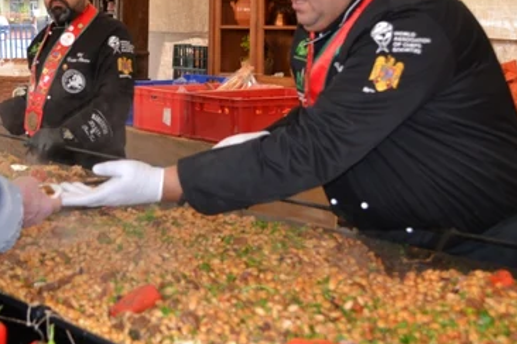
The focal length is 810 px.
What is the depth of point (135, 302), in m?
1.917
